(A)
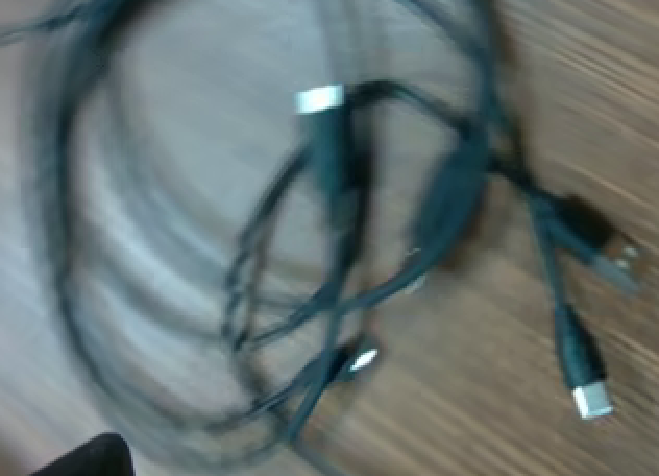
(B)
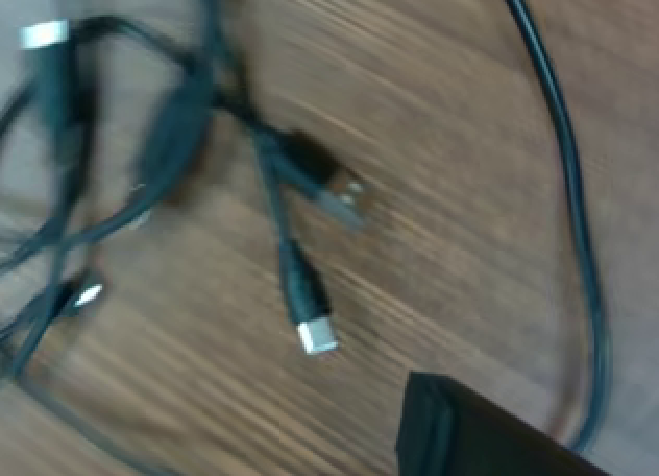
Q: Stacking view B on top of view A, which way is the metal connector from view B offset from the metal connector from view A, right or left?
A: left
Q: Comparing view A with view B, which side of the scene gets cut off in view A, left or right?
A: right
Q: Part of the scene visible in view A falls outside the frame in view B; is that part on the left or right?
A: left
